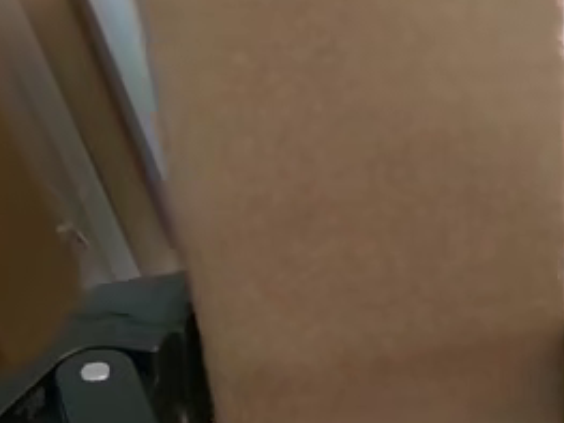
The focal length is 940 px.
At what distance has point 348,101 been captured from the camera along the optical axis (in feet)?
0.39

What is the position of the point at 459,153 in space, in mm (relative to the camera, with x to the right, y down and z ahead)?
(23, -7, 121)

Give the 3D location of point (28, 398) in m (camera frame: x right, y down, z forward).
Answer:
(-0.033, 0.024, 0.121)

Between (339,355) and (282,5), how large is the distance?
50 mm

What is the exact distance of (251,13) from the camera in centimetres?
11.3

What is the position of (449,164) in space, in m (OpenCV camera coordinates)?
(0.022, -0.006, 0.122)

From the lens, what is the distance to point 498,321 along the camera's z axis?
130mm

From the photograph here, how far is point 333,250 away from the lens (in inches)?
4.96

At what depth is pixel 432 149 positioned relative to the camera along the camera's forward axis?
0.12 meters

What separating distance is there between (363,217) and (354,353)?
0.02 m

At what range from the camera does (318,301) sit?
0.423 feet

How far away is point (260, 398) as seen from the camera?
0.13 meters

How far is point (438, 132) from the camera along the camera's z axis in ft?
0.39

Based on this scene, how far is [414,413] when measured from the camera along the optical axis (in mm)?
136
